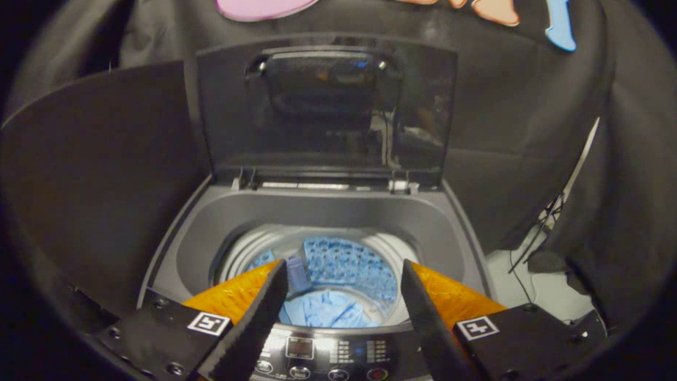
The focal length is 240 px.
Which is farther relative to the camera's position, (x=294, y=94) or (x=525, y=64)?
(x=525, y=64)

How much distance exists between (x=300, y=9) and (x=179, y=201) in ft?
1.451

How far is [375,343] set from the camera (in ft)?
0.506

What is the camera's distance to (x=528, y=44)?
0.310 metres

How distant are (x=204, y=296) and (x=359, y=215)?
26.9 centimetres

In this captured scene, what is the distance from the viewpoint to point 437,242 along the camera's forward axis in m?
0.279

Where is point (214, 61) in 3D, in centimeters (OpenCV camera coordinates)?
(-17.0, -19.1, 24.3)

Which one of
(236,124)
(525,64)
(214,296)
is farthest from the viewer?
(525,64)

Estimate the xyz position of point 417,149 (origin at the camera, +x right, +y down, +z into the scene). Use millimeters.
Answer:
(107, -63, 307)

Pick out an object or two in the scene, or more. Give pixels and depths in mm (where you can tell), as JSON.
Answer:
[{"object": "light blue garment", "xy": [327, 308]}, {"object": "drum", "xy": [349, 259]}, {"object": "control panel", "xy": [327, 356]}, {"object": "grey top-loading washing machine", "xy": [188, 245], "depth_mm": 250}]

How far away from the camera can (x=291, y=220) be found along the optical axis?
355mm

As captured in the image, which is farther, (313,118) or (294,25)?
(294,25)

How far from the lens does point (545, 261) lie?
85.9 cm

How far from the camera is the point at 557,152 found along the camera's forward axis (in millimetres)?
482

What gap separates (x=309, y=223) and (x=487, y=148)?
1.518ft

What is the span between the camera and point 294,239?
1.135 feet

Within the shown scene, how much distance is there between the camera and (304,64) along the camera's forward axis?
0.236 meters

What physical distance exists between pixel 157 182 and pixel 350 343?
0.965ft
